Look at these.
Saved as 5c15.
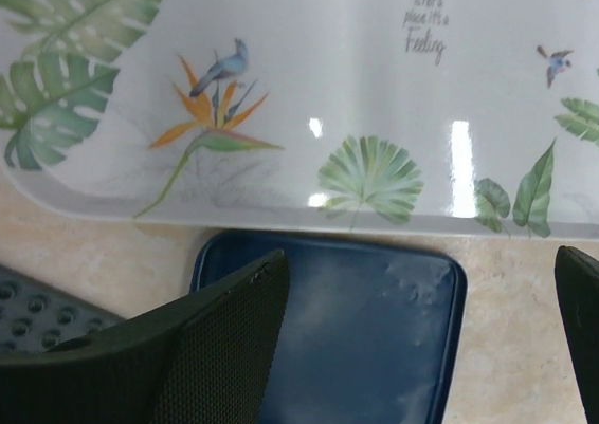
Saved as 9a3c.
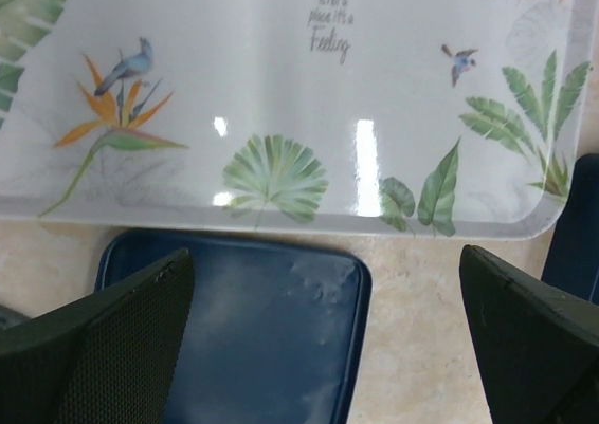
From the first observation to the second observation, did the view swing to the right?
yes
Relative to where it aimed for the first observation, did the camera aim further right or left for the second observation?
right
